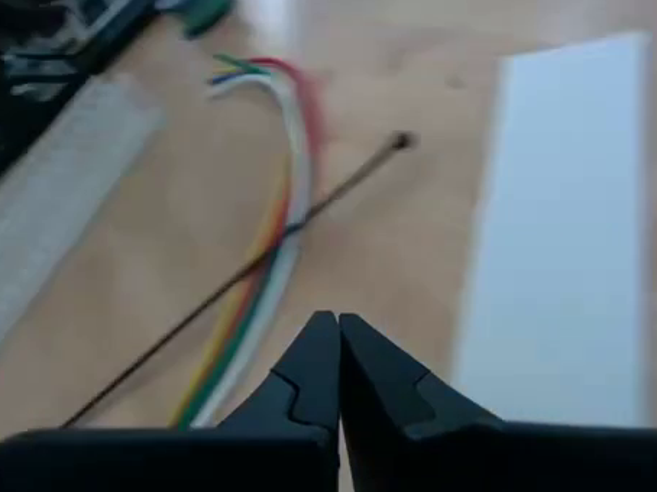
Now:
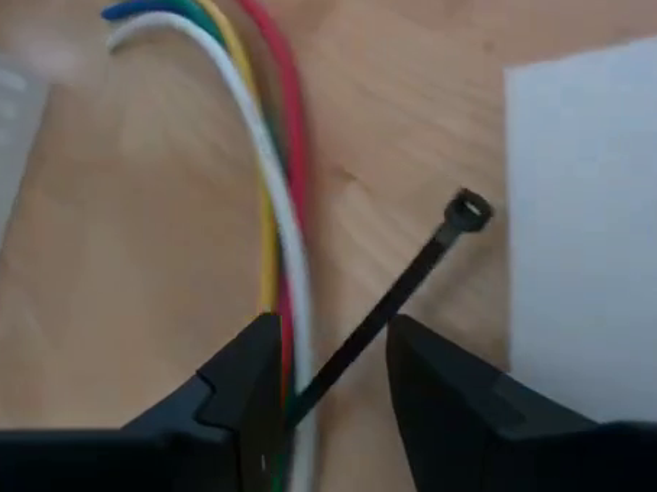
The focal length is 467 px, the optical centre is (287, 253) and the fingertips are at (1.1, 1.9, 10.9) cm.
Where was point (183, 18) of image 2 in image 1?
[263, 76]
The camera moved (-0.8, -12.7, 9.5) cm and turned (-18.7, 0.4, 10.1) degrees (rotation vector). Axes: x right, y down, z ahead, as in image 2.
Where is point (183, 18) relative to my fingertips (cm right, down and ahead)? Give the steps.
In image 1: (263, 76)
Lens distortion: small
With the camera's turn undone = (263, 76) rotated by (18.7, -0.4, -10.1) degrees = (202, -121)
Parallax in y = -121 - 18 = -139 px
Pixels from centre = -121 - 253 = -374 px
Depth = (focal length × move down - pixels from centre × move ahead) / parallax = (467 × (-12.7) - (-374) × 9.5) / (-139) = (-5930.9 - (-3553)) / (-139) = -2377.9 / (-139) = 17.1 cm
Right of the camera = (x - centre x) × depth / focal length = (183 - 287) × 17.1 / 467 = -3.8 cm
Down from the camera = (y - centre y) × depth / focal length = (18 - 253) × 17.1 / 467 = -8.6 cm
From the fingertips = (right, down, depth) - fingertips = (-3.8, -8.6, 17.1) - (1.1, 1.9, 10.9) = (-4.9, -10.5, 6.2) cm
Between the fingers? no
